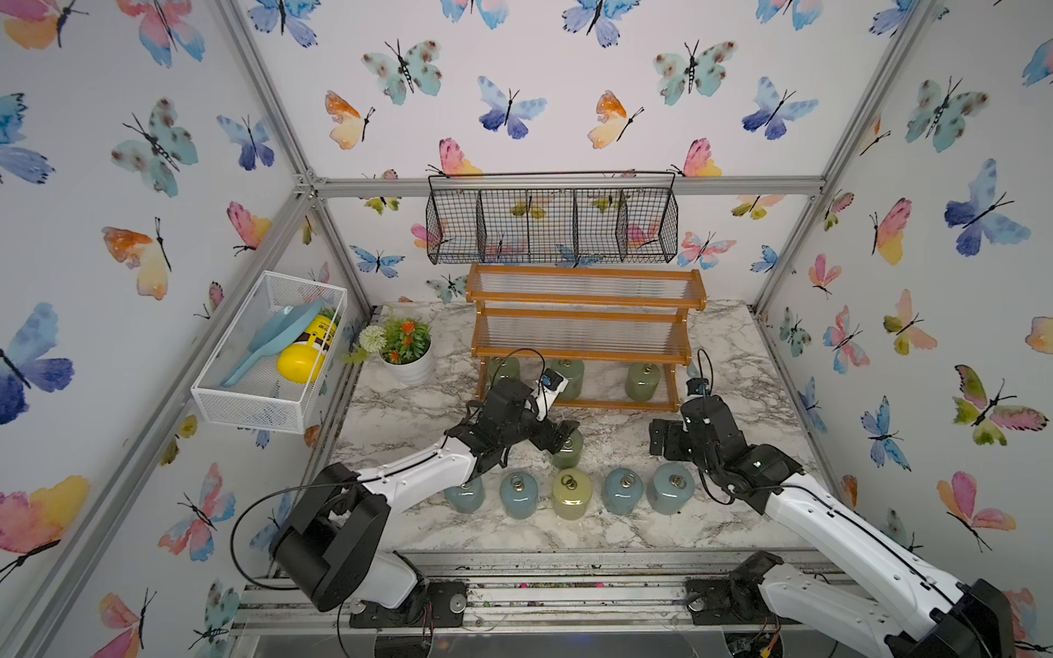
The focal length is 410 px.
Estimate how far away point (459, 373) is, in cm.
109.0
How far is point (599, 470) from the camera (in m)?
0.919
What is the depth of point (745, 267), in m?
1.163
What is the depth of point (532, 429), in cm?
74.9
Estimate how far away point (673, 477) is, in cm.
81.1
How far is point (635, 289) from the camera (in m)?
1.227
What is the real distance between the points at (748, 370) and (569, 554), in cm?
66.3
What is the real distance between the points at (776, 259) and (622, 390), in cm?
57.1
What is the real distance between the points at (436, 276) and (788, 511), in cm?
99.5
